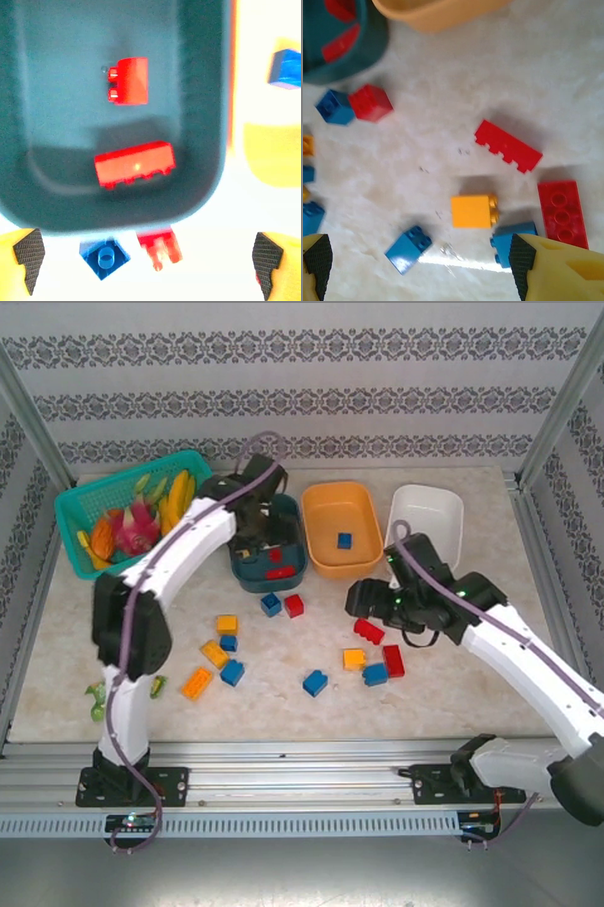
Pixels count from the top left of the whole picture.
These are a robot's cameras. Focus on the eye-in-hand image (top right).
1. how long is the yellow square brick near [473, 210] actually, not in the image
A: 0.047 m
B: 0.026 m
A
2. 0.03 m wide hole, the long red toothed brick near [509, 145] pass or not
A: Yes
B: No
A
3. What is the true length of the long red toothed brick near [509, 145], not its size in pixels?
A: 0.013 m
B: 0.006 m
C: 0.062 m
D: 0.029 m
C
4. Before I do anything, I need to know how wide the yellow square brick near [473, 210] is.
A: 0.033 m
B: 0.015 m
A
